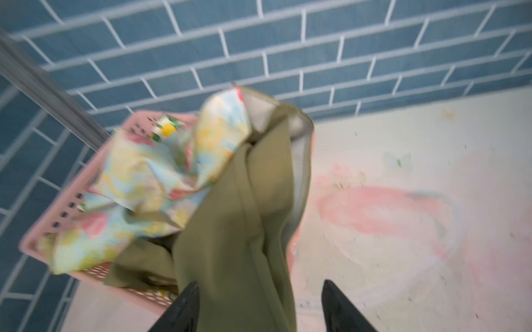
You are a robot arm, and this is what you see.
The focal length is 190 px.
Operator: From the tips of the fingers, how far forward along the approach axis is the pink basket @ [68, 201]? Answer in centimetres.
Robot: 17.5 cm
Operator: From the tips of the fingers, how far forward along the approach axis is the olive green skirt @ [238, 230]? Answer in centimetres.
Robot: 8.8 cm
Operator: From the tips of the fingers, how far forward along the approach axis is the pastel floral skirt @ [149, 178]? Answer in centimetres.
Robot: 13.4 cm
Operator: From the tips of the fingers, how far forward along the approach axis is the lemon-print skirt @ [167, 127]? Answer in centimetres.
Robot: 25.6 cm
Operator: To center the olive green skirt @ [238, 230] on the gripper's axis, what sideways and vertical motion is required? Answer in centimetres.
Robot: left: 1.9 cm, down: 4.0 cm
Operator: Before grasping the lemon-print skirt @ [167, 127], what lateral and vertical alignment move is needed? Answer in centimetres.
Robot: left: 15.0 cm, up: 2.1 cm
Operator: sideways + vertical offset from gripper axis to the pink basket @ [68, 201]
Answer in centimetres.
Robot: left: 27.9 cm, down: 6.2 cm
